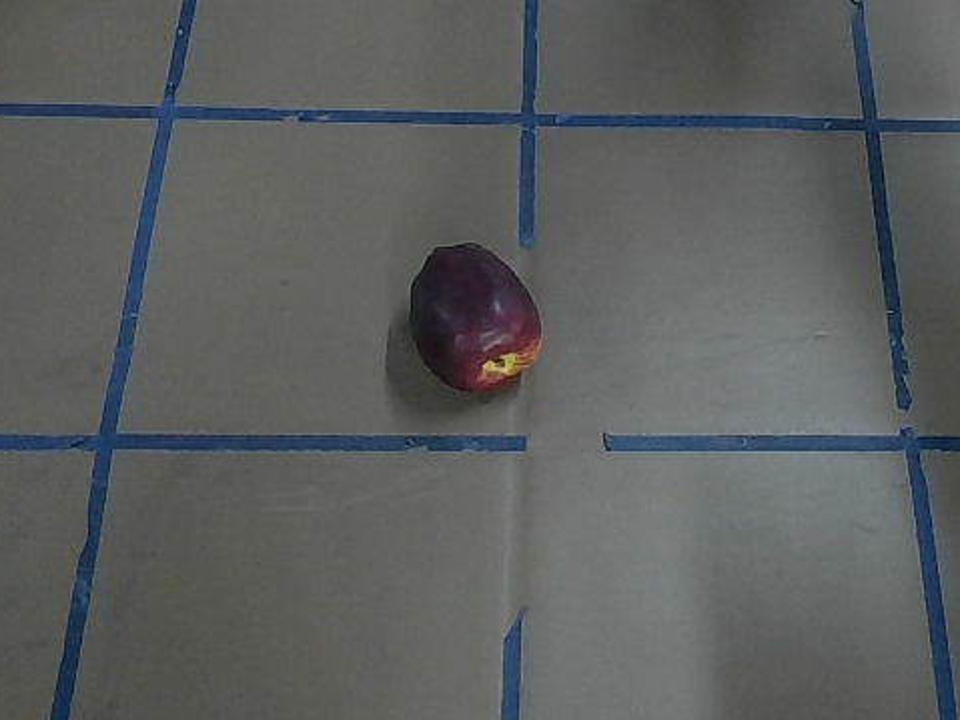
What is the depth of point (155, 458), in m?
0.84
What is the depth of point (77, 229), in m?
0.91
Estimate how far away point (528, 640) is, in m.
0.80
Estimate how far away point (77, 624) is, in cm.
78.7
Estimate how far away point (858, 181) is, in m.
0.95
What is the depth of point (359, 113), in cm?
96.7
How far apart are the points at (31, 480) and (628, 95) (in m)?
0.46
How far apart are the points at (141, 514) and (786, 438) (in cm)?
38.8
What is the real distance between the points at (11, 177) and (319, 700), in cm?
41.2
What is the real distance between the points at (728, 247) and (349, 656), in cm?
35.1
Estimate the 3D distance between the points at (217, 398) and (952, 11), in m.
0.59
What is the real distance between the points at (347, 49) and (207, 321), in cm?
22.5
